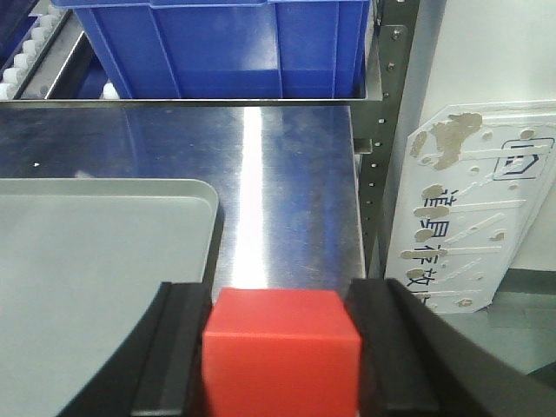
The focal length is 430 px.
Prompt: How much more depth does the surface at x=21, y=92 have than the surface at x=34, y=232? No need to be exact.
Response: About 153 mm.

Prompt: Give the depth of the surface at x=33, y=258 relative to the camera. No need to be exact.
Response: About 362 mm.

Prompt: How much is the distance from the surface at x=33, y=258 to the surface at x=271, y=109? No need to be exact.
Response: About 287 mm.

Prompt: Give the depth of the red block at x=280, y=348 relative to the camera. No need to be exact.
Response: About 85 mm.

